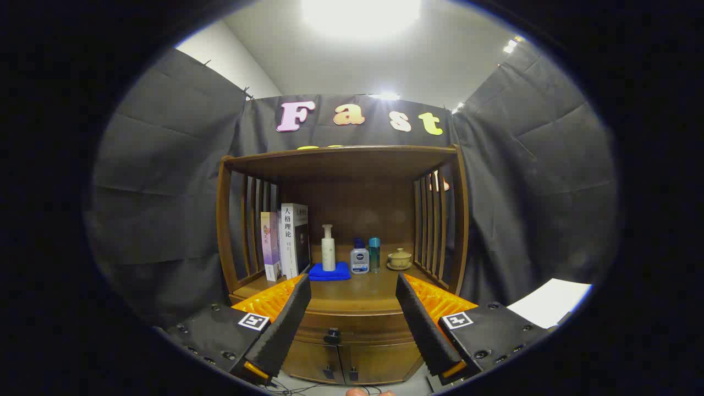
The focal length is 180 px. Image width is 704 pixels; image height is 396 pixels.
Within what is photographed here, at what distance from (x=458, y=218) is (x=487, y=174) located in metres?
0.977

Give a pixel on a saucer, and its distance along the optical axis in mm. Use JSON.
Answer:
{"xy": [399, 268], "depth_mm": 558}

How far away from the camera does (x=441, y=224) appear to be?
42.5 centimetres

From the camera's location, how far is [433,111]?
130.0 cm

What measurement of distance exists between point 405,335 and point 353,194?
1.840 feet

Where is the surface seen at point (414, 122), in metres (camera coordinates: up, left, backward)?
(0.752, -0.459, -1.240)

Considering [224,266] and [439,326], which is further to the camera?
[224,266]

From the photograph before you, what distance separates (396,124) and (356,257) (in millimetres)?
1146

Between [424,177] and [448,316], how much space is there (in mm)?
568

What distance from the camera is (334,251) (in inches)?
22.33

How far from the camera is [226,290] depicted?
26.81 inches

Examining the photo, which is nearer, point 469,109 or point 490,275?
point 490,275

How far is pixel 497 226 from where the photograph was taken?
2.701 feet

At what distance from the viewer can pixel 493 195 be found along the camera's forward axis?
2.955ft

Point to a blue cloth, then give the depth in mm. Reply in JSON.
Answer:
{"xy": [339, 274], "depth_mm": 504}

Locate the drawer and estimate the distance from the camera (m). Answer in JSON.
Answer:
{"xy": [352, 324], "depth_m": 0.299}

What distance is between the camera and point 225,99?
76.7 cm

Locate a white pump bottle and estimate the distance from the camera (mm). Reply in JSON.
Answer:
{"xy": [328, 247], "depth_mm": 558}

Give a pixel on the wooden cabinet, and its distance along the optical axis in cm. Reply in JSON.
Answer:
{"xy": [341, 165], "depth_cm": 45.0}

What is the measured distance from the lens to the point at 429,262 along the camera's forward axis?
504mm

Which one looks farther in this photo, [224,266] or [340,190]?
[340,190]

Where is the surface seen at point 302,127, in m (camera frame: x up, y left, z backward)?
(0.622, 0.379, -1.112)

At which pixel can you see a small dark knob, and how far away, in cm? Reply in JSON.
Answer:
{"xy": [331, 335], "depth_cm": 29.4}
